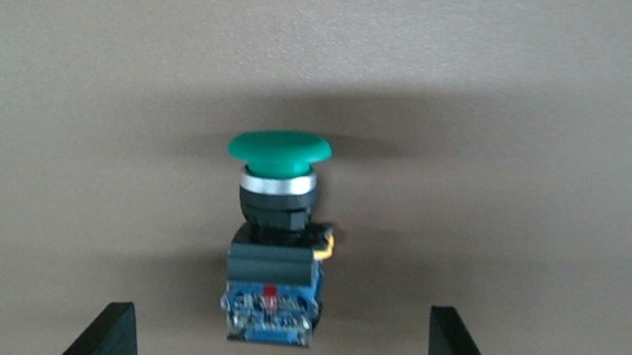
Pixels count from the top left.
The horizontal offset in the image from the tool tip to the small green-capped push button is 0.3 centimetres to the left.
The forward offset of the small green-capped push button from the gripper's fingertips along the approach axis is 2.0 centimetres.
